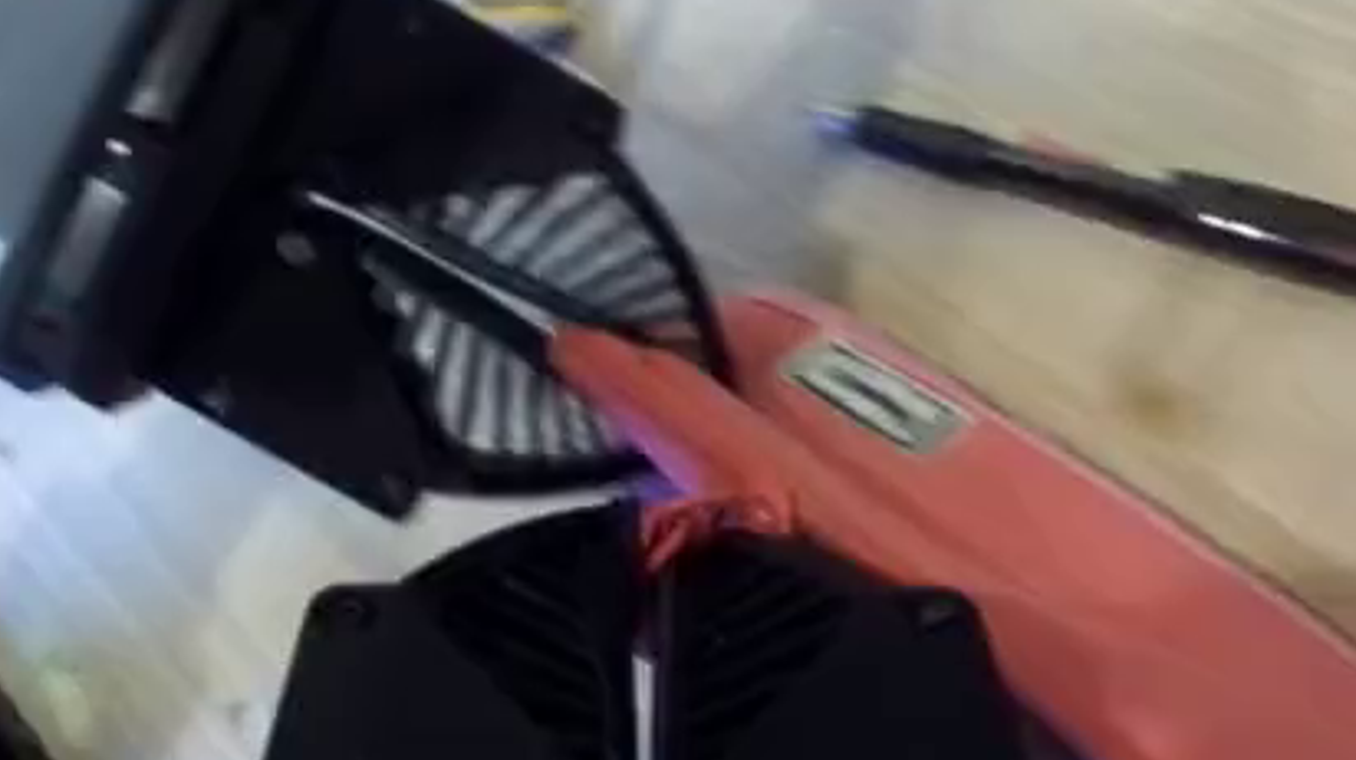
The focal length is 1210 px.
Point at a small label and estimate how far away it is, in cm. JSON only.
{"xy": [877, 396], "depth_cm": 25.3}
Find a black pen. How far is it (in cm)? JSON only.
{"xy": [1265, 228], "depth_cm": 25.6}
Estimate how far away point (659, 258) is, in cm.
22.7
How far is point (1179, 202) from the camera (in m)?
0.265
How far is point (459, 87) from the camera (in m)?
0.210
